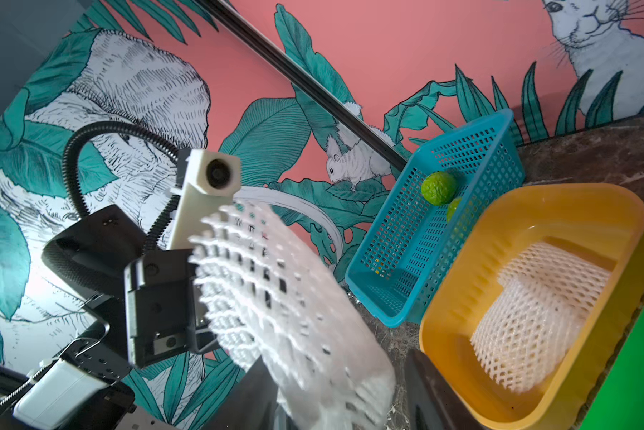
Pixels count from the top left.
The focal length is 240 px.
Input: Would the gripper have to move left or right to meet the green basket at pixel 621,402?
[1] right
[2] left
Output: 1
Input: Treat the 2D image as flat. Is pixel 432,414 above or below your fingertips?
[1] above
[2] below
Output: 2
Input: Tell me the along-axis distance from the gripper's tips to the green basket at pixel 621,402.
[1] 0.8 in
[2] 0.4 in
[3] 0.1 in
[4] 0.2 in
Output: 1
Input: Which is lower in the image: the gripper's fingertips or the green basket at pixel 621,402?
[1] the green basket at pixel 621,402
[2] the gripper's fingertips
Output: 1
